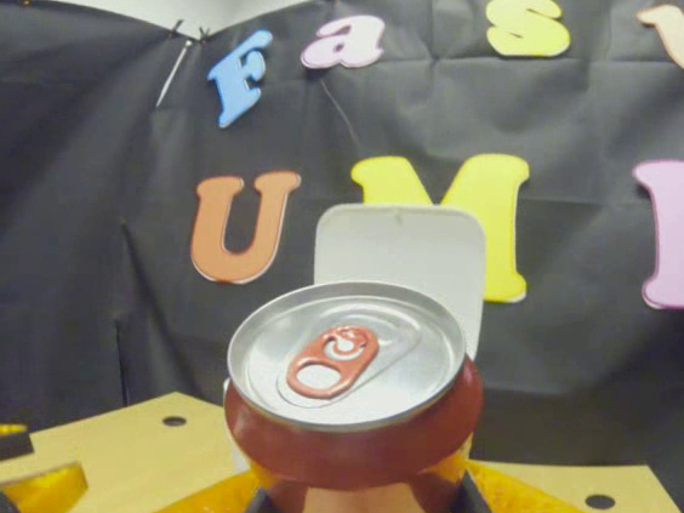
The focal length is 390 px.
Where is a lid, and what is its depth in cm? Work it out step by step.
Location: (349, 348)
Opposite edges: (228, 356), (463, 356)
Span in the image = 463 - 228 = 235 px
Actual span ~ 5.5 cm
Distance from the camera = focal length * actual span / span in the image = 390 * 5.5 / 235 = 9.1 cm
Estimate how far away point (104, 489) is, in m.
0.429
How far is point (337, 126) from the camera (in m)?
0.793
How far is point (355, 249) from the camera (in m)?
0.425
